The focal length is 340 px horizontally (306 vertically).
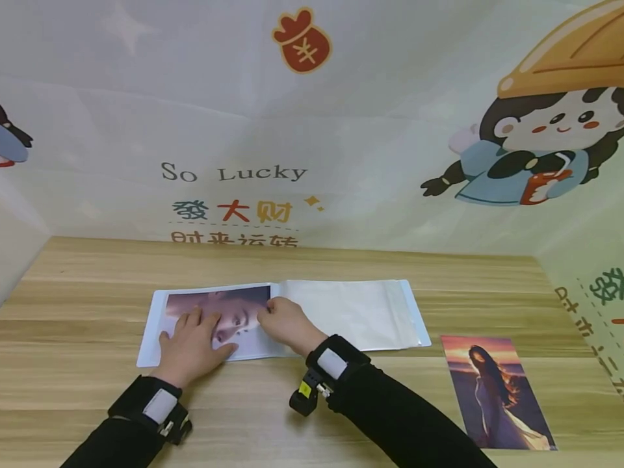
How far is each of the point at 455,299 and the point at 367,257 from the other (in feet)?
0.62

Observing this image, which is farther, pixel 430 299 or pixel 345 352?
pixel 430 299

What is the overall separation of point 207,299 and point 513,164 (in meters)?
0.55

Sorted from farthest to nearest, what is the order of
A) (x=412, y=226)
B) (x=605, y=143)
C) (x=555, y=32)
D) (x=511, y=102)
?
(x=412, y=226), (x=605, y=143), (x=511, y=102), (x=555, y=32)

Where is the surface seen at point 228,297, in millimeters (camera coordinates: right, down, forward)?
(-146, 123, 586)

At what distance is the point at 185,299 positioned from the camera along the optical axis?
23.06 inches

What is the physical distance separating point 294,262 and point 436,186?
0.30 metres

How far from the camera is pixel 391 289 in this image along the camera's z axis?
24.78 inches

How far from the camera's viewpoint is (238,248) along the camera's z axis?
68.2 cm

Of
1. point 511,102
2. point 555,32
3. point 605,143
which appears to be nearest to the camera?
point 555,32

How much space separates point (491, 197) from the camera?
56.9 centimetres

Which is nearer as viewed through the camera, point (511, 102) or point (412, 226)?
point (511, 102)

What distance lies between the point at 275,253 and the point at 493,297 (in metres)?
0.44

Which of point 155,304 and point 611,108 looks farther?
point 155,304

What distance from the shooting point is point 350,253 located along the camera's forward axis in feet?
2.29

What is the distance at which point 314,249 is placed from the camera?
0.70 m

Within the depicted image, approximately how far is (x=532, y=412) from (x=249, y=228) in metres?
0.56

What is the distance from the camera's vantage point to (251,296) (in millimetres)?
582

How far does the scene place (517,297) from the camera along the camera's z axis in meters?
0.66

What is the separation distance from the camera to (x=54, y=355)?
1.640 feet

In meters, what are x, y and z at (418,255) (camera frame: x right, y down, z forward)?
(0.226, 0.050, 0.709)

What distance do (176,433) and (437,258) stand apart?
1.853 ft

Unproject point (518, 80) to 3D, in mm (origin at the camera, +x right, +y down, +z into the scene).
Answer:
(243, -202, 394)
